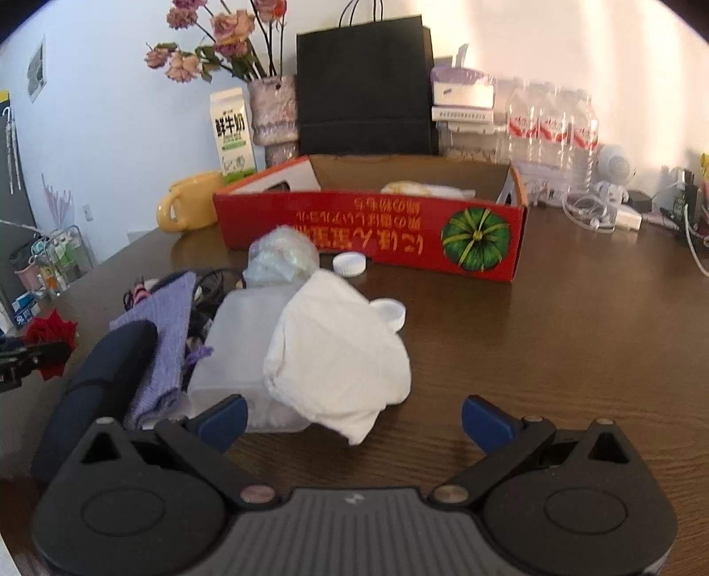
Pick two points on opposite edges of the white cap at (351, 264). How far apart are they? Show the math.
Actual span ≈ 3.0 cm
Edge pixels: (333, 264), (366, 264)
Span in pixels = 366 - 333 = 33 px
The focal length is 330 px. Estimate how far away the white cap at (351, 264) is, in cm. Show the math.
Depth = focal length · actual span / span in pixels = 330 · 3.0 / 33 = 30.0 cm
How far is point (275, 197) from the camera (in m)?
0.307
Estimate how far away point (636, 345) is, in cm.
19.1
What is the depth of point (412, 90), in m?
0.450
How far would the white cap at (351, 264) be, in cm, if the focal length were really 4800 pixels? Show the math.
Depth = focal length · actual span / span in pixels = 4800 · 3.0 / 33 = 436.4 cm
